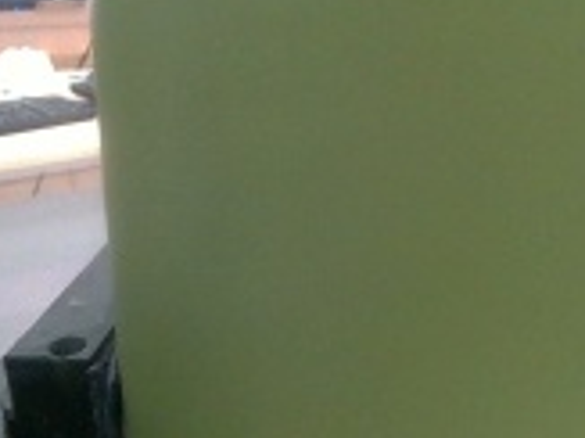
Of pixel (x=256, y=70) and pixel (x=19, y=389), the one farther from the camera is pixel (x=19, y=389).
The scene depth at pixel (x=166, y=382) is 2.6 inches.
From where the picture was taken, pixel (x=227, y=418) is about 2.5 inches away.
Along the camera's viewing axis, pixel (x=392, y=220) is 2.2 inches out.
The depth of pixel (x=163, y=403) is 2.6 inches.
